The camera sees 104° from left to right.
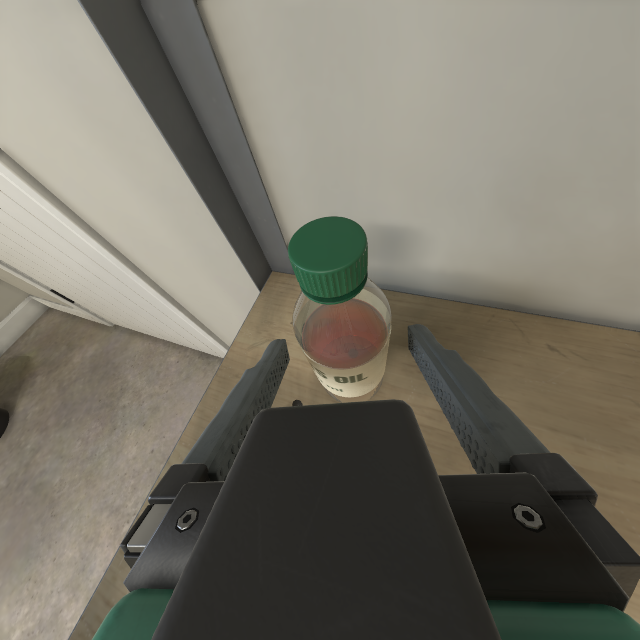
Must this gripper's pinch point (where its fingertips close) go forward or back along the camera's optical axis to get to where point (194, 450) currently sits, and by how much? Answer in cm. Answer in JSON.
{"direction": "back", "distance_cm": 8.2}

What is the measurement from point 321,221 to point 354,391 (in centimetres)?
12.1

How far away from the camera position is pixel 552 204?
158 mm

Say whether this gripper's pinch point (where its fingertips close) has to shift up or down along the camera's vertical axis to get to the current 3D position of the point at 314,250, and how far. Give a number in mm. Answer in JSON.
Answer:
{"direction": "up", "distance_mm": 43}

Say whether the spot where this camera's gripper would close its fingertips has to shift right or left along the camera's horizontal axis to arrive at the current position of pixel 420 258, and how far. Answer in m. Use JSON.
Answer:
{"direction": "right", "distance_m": 0.077}

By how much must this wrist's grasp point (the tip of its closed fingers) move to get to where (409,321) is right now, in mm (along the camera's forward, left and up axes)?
(84, -73, 14)

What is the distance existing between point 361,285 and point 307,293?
0.024m

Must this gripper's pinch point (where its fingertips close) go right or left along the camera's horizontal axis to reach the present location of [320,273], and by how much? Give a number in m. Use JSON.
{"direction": "left", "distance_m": 0.017}

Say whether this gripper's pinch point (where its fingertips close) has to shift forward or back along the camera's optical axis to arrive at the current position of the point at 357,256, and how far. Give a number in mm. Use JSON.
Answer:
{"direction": "back", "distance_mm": 76}

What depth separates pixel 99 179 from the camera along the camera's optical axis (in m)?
0.292

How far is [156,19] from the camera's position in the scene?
14.2 centimetres

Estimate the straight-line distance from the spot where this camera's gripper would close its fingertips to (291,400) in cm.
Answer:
9.8

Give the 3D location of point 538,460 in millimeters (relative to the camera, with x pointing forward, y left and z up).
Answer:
(63, -55, -36)

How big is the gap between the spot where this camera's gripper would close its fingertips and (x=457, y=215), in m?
0.128

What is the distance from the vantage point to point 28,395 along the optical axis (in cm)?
111.8

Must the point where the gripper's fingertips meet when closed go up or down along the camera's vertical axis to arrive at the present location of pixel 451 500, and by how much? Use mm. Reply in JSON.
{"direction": "down", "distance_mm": 20}

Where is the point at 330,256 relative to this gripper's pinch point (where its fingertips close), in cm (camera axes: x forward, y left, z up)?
(-7.4, 1.4, 4.0)

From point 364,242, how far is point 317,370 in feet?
0.298

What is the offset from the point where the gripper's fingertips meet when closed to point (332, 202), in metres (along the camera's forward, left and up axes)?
(0.045, 0.007, 0.116)

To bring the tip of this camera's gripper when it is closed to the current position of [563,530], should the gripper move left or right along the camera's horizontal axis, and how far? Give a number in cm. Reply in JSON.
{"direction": "right", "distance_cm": 2.4}
